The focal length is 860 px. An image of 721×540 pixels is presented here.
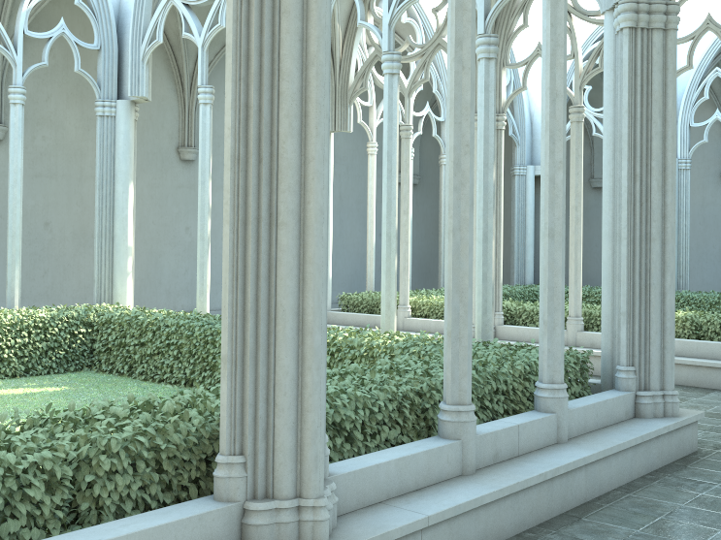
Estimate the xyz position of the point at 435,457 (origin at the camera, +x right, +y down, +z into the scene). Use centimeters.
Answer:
(46, 116, 541)

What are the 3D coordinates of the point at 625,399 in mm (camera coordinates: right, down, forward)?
(2292, 1122, 7545)

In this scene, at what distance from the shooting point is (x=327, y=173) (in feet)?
14.0

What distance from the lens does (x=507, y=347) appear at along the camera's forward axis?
8273 mm

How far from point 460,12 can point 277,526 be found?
342 cm

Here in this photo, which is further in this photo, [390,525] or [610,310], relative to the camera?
[610,310]

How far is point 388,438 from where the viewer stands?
5.69 meters

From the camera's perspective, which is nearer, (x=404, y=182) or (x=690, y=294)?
(x=404, y=182)

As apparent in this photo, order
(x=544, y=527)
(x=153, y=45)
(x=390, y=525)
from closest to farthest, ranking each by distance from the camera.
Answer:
(x=390, y=525) → (x=544, y=527) → (x=153, y=45)

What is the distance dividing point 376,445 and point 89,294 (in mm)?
13497

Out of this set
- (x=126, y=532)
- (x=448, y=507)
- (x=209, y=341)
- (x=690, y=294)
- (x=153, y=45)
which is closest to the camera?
(x=126, y=532)

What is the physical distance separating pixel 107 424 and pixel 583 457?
3.41 meters

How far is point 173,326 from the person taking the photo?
10.7 m

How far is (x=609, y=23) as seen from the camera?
7.96 metres

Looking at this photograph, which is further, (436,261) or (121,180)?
(436,261)

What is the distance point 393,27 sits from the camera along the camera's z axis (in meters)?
9.70

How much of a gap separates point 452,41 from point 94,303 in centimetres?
917

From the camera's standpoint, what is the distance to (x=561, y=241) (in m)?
6.61

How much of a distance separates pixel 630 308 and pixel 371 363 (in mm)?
2536

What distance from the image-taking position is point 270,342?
4.24m

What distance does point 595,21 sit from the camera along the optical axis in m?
13.1

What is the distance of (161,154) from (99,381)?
29.9 ft

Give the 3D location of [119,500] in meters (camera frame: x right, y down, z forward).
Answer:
(-1.17, 1.12, 4.21)
